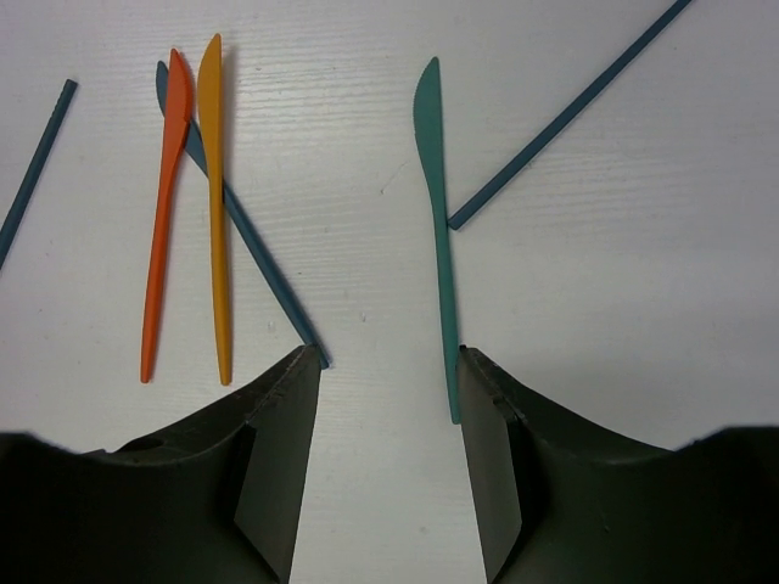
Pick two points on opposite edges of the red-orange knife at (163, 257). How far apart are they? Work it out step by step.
Real size ≈ 18.2 cm
Edge pixels: (151, 378), (183, 58)
Size in the image = √((183 - 151)² + (378 - 58)²) = 322 px
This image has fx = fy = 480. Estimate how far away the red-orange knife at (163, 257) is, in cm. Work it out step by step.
Depth = focal length · real size / size in the image = 480 · 18.2 / 322 = 27.1 cm
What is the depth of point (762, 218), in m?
0.23
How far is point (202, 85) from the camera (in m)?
0.25
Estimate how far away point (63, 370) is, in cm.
29.5
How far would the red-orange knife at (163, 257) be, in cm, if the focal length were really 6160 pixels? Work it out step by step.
Depth = focal length · real size / size in the image = 6160 · 18.2 / 322 = 348.2 cm
